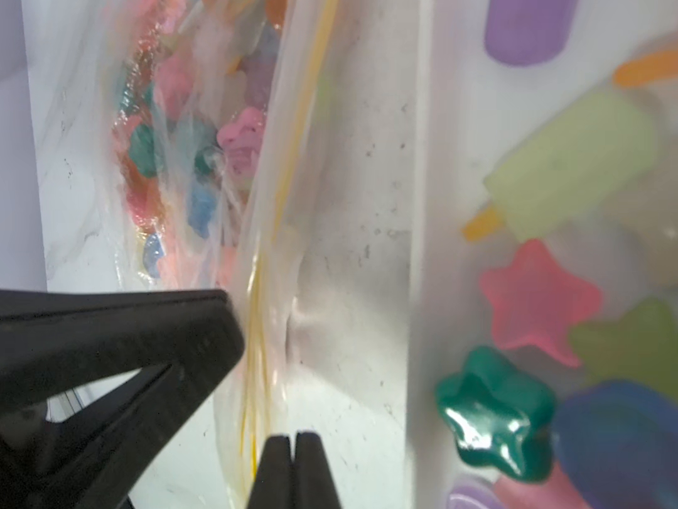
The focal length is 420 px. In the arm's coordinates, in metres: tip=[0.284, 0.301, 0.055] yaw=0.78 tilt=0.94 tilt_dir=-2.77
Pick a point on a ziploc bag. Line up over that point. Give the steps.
Ziploc bag: at (215, 90)
Spot straight below the gripper: (402, 395)
Gap right in the picture ≈ -0.073 m
Gap up in the picture ≈ 0.084 m
Picture right, in the arm's axes = (cos(yaw), sin(yaw)) = (cos(0.78), sin(0.78)) = (0.711, 0.703)
Picture up, in the arm's axes = (-sin(yaw), cos(yaw)) = (-0.703, 0.711)
Move = gap right × picture right + gap up × picture up = -0.073 × (0.711, 0.703) + 0.084 × (-0.703, 0.711) = (-0.111, 0.008) m
Goal = tip + move = (0.284, 0.301) + (-0.111, 0.008) = (0.173, 0.309) m
Length of the move = √((-0.111)² + 0.008²) = 0.111 m
Lined up before the move (within 0.02 m)? 0.111 ≥ 0.02, so no
